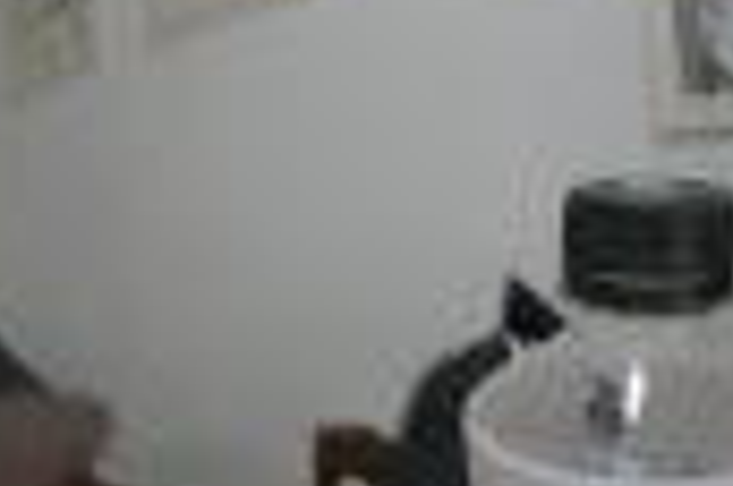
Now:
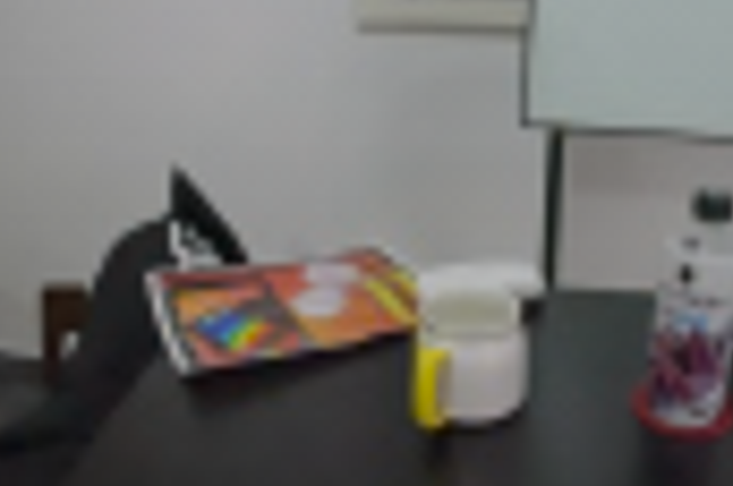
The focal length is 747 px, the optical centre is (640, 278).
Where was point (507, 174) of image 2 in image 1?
out of view
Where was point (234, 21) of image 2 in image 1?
[513, 142]
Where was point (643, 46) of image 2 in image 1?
out of view
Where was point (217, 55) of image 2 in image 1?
[496, 180]
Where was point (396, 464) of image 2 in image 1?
out of view
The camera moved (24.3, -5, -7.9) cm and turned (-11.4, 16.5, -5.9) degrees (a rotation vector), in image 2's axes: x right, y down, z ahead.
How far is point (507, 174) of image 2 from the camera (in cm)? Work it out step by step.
Same point in image 1: out of view, so can't triangulate
Estimated depth: about 150.8 cm
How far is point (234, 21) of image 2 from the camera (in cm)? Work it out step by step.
Same point in image 1: (513, 142)
Lens distortion: too large to triangulate
Estimated depth: about 131.3 cm
